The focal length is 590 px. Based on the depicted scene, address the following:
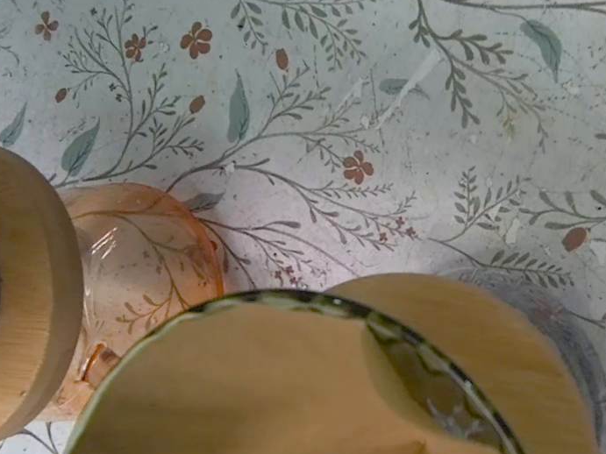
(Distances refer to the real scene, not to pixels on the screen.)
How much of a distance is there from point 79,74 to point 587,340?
28.5 cm

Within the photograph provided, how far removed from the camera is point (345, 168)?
0.910 ft

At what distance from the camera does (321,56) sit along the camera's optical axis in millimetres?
287

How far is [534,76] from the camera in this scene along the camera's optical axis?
0.23 meters

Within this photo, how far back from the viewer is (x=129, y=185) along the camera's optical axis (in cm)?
31.5

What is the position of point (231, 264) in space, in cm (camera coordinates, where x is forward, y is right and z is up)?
(30.5, -3.0, -1.7)

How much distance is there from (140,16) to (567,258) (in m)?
0.24

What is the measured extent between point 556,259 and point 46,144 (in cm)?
27.3

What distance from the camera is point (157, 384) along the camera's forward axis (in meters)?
0.12

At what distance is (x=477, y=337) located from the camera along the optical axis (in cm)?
13.5

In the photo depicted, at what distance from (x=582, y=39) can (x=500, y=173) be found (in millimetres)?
62

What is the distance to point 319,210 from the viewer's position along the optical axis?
28.3cm

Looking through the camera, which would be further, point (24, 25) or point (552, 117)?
point (24, 25)

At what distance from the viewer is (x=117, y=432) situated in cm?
12.1

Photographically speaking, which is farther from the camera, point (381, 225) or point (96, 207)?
point (96, 207)

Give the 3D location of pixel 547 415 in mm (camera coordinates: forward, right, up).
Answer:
(125, 55, -41)

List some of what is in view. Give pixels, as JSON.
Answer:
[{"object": "green-rimmed glass dripper", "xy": [439, 393]}]

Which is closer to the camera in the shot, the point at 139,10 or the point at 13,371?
the point at 13,371
